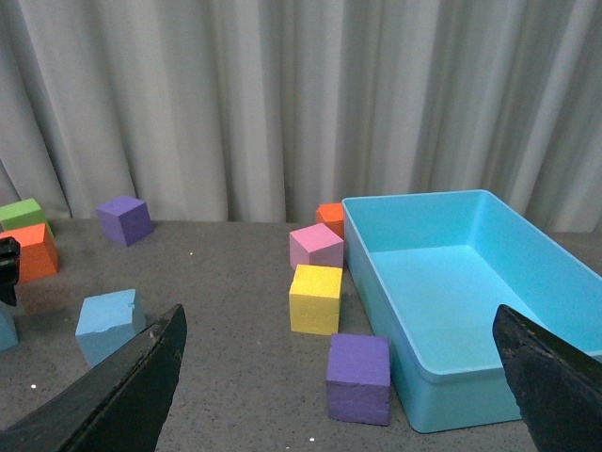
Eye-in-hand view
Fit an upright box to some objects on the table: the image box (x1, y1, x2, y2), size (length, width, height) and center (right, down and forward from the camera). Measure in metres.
1. purple cube: [326, 333, 390, 426]; [0.059, 0.059, 0.059]; [0.056, 0.154, 0.368] m

